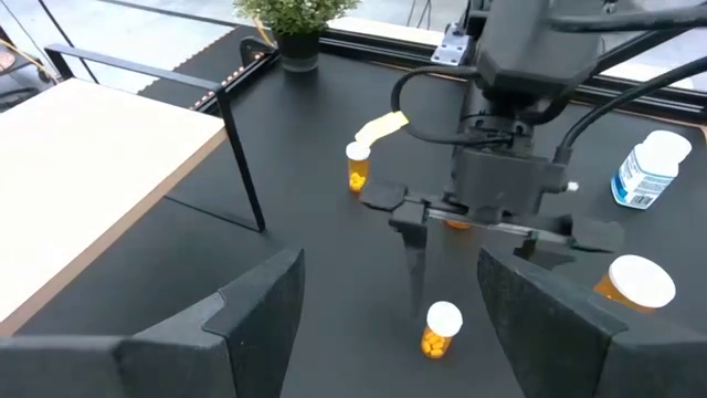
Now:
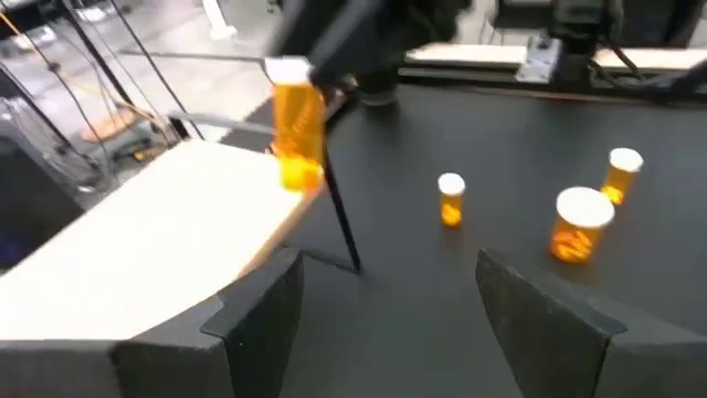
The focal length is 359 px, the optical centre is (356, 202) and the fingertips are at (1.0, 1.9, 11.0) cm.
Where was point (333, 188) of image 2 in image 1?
[235, 144]
